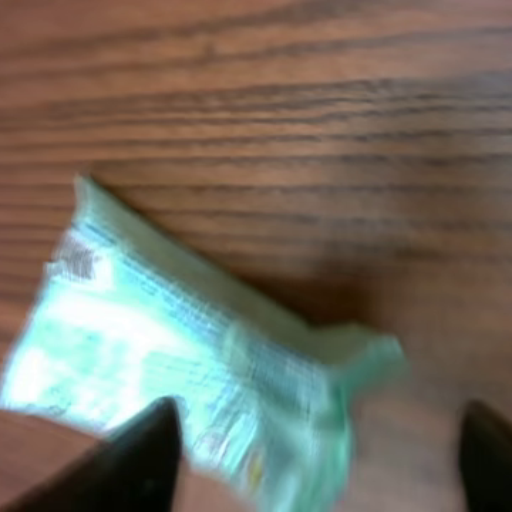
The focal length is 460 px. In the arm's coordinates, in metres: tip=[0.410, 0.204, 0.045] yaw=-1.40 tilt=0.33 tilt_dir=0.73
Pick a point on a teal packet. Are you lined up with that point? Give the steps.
Teal packet: at (148, 327)
Spot straight below the gripper: (346, 346)
Gap right in the picture ~ -0.071 m
Gap up in the picture ~ -0.001 m
Picture right, in the arm's axes = (cos(yaw), sin(yaw)) = (cos(-1.40), sin(-1.40)) = (0.170, -0.985)
Picture up, in the arm's axes = (-sin(yaw), cos(yaw)) = (0.985, 0.170)
Move = gap right * picture right + gap up * picture up = -0.071 * (0.170, -0.985) + (-0.001) * (0.985, 0.170) = (-0.013, 0.070) m
Goal = tip + move = (0.410, 0.204) + (-0.013, 0.070) = (0.397, 0.274) m
Distance to move = sqrt((-0.013)**2 + 0.070**2) = 0.071 m
Lined up (within 0.02 m)? 0.071 >= 0.02, so no
